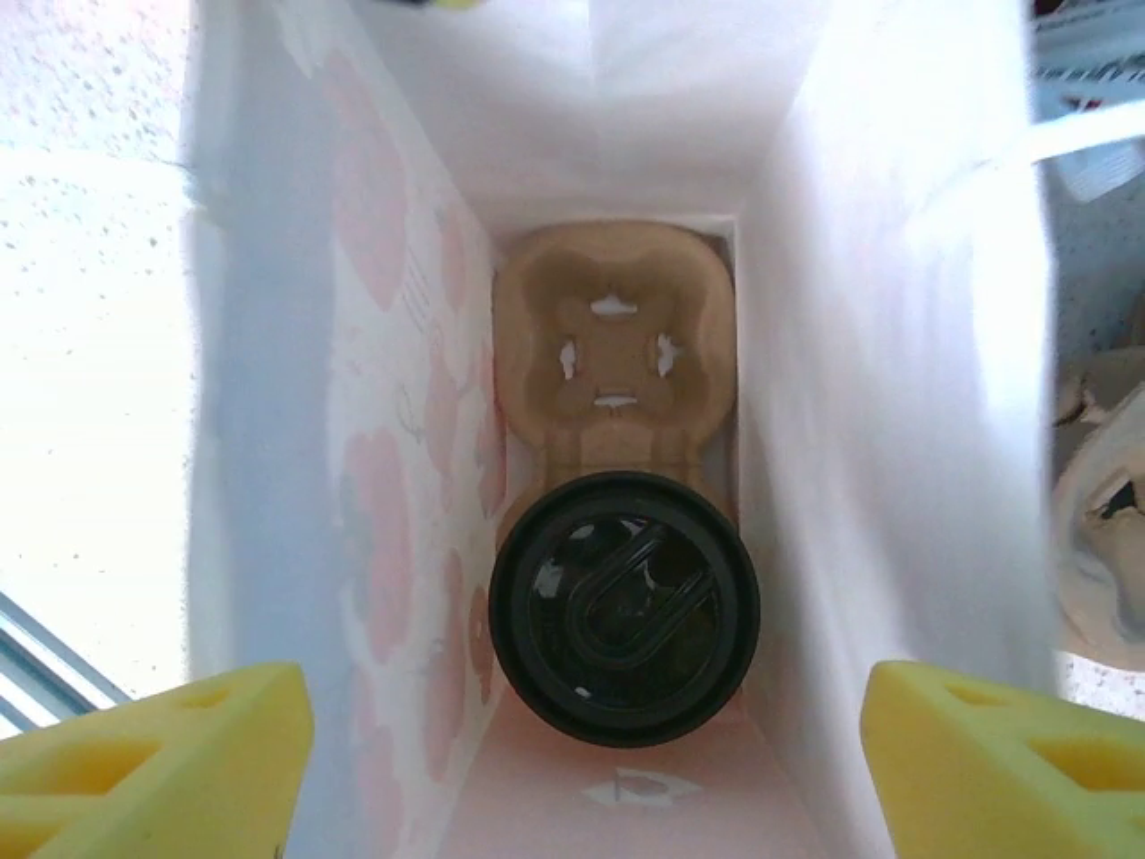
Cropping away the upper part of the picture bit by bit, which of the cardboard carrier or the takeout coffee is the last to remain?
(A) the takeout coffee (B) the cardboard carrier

(A)

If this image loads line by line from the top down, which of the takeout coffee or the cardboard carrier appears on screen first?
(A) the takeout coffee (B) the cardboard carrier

(B)

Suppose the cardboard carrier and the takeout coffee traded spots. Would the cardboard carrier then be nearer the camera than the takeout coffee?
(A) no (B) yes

(B)

